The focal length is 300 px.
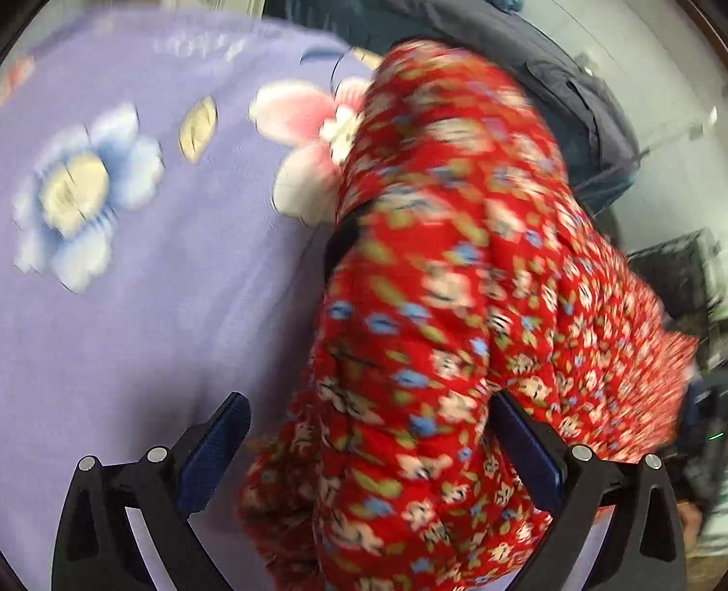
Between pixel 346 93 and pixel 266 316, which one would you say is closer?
pixel 266 316

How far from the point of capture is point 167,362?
0.12m

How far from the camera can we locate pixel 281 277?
0.14 metres

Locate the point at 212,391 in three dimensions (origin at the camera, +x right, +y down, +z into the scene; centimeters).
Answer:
(-7.3, 4.5, 12.2)

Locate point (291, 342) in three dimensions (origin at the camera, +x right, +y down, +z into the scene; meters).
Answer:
(-0.036, 0.023, 0.142)

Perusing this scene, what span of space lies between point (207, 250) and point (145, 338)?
0.178 ft

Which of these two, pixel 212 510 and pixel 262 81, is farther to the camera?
pixel 262 81

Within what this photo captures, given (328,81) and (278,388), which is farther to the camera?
(328,81)

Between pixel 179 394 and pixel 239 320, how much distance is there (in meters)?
0.05

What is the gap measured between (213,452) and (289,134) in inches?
6.90

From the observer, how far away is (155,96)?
0.13 metres

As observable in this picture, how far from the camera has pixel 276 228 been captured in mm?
148

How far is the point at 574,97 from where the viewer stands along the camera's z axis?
13.68 inches

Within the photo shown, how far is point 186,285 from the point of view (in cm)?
12.5

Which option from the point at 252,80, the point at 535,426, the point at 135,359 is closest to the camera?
the point at 535,426

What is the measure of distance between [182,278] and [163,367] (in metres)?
0.04

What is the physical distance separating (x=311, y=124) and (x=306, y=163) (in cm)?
3.8

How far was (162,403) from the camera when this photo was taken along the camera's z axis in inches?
4.35

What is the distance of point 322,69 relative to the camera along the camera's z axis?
0.19 metres

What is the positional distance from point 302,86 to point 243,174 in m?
0.10

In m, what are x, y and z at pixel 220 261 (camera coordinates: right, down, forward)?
(-0.071, -0.017, 0.133)

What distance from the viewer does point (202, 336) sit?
12.4 centimetres

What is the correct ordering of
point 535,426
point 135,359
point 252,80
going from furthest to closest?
point 252,80 → point 135,359 → point 535,426
